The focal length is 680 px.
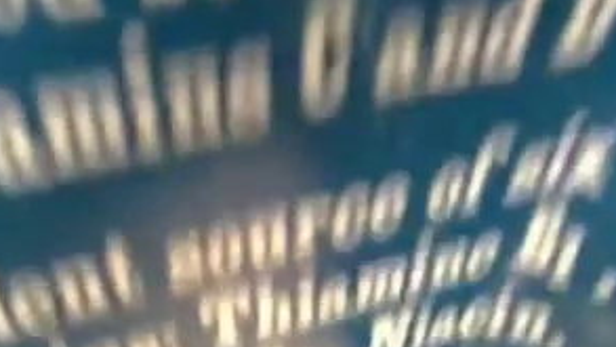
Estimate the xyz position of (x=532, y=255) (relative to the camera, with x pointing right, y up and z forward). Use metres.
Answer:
(0.016, -0.006, 0.053)

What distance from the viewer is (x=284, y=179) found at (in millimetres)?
45

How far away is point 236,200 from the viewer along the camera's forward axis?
1.78 inches

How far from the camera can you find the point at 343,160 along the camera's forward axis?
0.151 feet

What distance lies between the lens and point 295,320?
51 mm

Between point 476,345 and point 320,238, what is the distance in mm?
18

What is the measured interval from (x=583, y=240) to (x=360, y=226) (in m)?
0.02

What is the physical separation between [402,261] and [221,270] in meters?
0.01

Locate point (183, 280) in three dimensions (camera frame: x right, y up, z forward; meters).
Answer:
(-0.009, -0.008, 0.047)

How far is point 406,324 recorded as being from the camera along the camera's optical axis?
5.5 cm

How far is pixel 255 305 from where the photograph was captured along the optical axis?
49 millimetres

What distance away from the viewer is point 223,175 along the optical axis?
0.04m

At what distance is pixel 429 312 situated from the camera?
55 millimetres

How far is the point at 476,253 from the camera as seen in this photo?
5.2cm

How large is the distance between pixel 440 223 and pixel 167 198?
2.0 cm

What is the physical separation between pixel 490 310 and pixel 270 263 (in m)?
0.02

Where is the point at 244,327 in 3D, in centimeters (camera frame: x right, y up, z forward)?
(-0.5, -1.1, 5.0)
